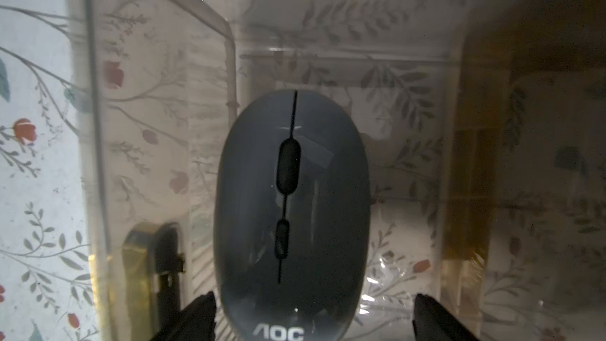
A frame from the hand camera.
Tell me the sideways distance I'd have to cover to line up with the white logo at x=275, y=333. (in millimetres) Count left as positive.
+14

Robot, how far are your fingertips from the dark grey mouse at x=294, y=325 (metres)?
0.019

